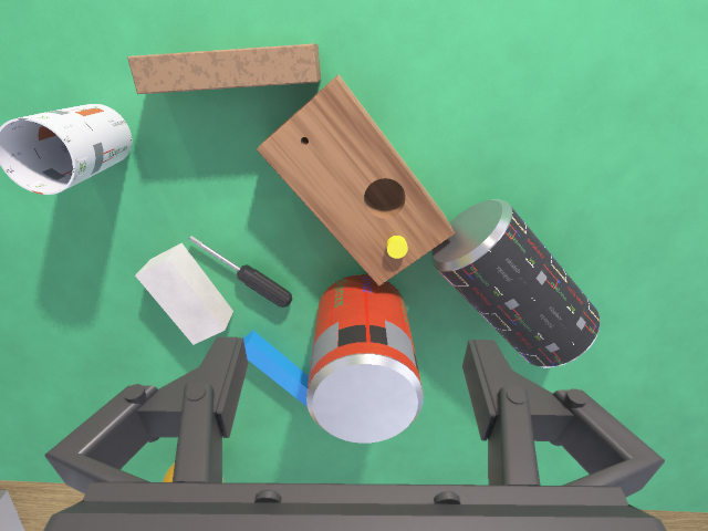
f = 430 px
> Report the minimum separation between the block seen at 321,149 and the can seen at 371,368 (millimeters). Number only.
9
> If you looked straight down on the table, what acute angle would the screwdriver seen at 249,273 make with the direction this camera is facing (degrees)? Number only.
50
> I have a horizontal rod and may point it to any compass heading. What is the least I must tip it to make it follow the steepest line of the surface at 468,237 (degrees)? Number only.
90
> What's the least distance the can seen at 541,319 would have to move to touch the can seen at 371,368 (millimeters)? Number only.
41
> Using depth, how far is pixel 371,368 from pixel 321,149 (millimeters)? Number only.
138
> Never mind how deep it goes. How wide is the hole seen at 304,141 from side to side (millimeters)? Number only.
5
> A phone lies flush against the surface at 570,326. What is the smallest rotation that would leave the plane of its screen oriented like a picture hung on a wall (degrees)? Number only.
70
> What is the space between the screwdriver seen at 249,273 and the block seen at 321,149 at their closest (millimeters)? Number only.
69
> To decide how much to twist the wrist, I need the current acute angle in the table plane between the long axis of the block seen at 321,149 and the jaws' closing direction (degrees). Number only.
50
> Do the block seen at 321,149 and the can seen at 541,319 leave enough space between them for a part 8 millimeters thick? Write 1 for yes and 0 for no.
0
